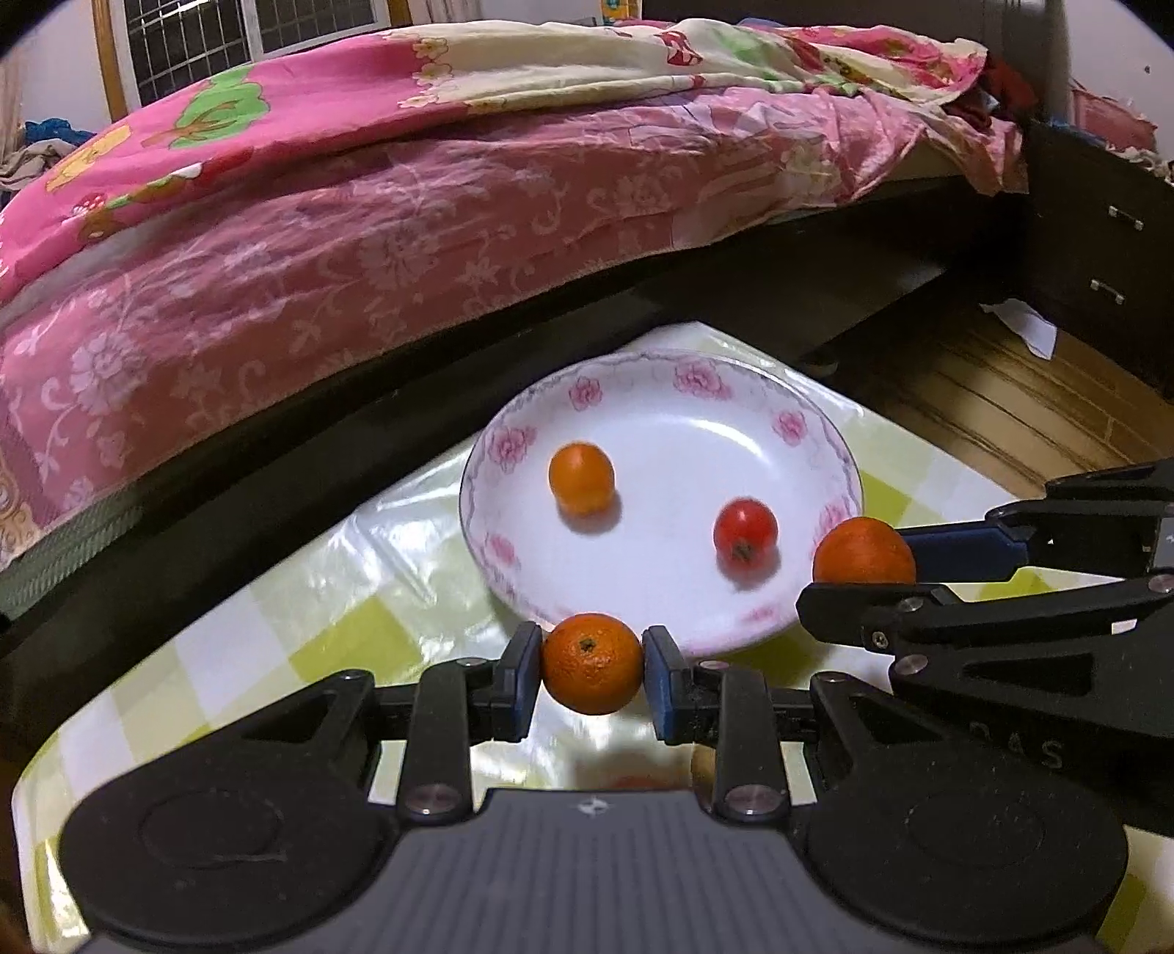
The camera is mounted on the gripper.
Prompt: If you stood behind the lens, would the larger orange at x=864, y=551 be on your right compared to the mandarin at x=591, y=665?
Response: yes

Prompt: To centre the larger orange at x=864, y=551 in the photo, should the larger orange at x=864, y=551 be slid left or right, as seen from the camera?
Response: left

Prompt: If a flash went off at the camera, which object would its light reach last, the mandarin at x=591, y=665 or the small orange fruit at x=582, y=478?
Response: the small orange fruit

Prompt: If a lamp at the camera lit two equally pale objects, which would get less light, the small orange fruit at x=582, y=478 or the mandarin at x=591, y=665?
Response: the small orange fruit

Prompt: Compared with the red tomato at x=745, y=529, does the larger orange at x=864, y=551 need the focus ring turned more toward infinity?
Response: no

